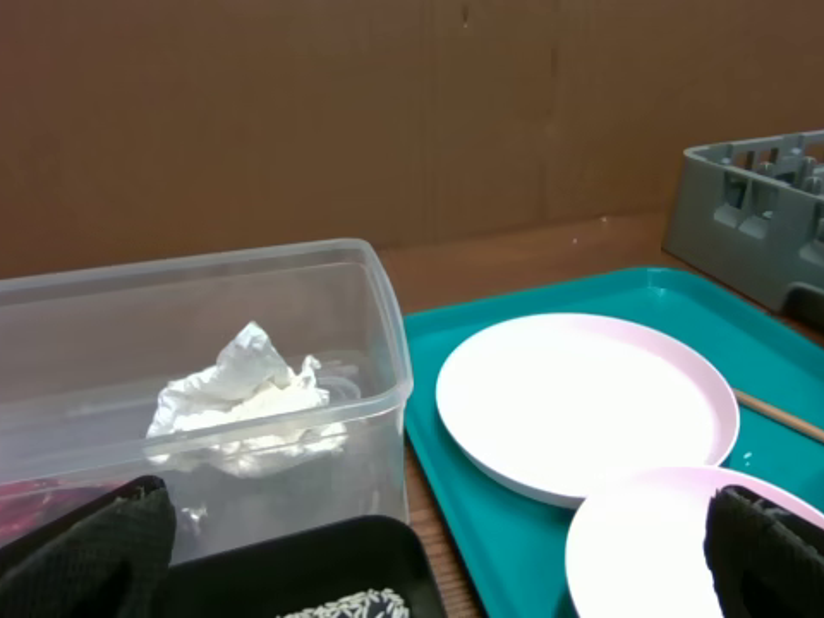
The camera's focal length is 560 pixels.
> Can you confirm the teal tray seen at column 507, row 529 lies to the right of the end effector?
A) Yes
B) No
A
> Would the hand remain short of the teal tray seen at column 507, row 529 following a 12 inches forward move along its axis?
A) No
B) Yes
A
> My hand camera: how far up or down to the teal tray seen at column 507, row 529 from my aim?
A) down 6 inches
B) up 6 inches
A
